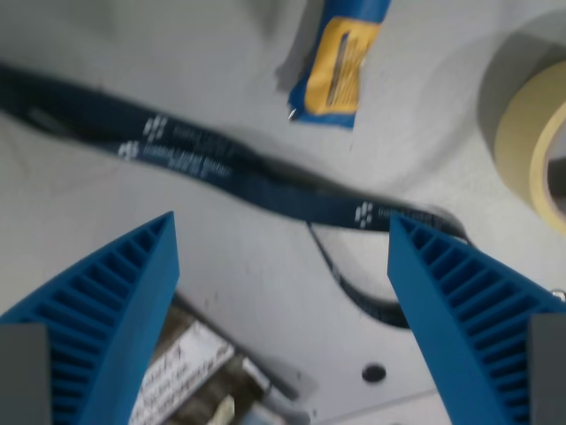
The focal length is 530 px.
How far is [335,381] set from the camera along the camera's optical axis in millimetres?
394

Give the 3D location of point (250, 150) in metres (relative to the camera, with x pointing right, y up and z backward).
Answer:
(-0.021, 0.041, -0.322)

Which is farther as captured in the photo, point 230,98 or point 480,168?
point 480,168

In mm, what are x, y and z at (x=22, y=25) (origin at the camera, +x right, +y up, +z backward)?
(-144, 106, -295)

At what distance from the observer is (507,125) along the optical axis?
312mm

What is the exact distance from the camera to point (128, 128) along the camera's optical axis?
1.016 ft

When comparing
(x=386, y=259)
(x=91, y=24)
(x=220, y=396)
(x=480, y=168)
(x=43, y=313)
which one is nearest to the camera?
(x=43, y=313)

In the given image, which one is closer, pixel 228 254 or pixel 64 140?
pixel 64 140

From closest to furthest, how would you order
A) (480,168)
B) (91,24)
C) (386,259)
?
(91,24) < (480,168) < (386,259)

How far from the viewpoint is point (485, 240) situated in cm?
35.2

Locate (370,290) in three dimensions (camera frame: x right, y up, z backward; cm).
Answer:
(5.8, -5.0, -36.5)

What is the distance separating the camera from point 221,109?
31.5 centimetres

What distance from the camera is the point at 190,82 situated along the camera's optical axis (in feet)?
1.012

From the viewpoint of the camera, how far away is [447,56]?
1.002 ft

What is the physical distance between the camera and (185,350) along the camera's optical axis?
373 millimetres

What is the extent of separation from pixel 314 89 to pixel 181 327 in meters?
0.186

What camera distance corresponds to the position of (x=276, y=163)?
12.92 inches

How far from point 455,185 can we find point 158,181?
0.605 feet

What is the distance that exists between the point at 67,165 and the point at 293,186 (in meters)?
0.136

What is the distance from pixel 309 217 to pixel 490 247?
0.415ft

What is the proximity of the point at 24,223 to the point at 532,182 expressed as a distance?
30.0cm

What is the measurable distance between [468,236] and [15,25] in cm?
29.5
